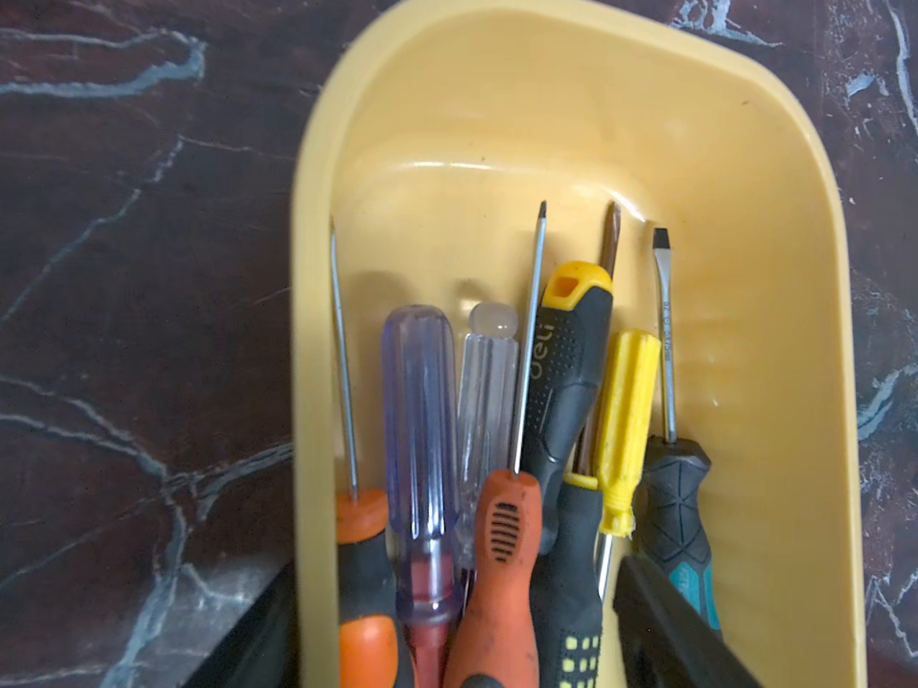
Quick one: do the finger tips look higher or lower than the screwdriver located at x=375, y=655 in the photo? higher
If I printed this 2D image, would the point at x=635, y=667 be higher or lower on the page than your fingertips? lower
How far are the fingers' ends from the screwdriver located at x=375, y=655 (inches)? 2.0 inches
